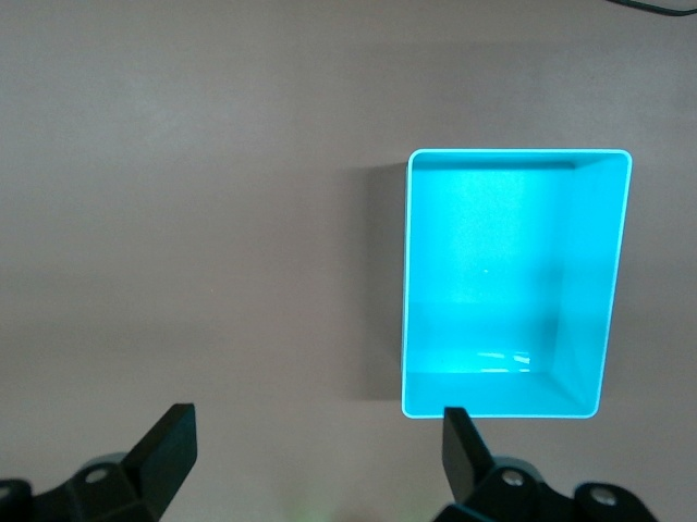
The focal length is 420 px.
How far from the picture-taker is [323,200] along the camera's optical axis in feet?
1.84

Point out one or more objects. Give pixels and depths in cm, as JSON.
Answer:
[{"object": "bin", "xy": [513, 283], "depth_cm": 57.8}]

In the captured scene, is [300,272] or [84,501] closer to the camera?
[84,501]

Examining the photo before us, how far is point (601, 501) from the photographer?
0.09 meters

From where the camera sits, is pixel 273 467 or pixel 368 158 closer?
pixel 368 158

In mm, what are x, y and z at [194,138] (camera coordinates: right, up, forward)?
(-205, 162, 548)

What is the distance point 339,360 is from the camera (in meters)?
0.60

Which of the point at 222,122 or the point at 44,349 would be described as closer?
the point at 222,122

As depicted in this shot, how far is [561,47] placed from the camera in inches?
20.43

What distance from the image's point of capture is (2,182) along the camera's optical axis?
563 millimetres

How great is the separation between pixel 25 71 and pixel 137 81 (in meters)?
0.14

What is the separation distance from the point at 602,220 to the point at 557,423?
313 mm

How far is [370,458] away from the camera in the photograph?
63.3 cm

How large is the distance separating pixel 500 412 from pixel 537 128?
0.36 meters

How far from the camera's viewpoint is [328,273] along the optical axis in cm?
57.9

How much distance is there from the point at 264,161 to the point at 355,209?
0.444 ft

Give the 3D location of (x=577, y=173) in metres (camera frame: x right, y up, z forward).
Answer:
(0.294, 0.116, 0.544)

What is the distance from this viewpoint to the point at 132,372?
613mm
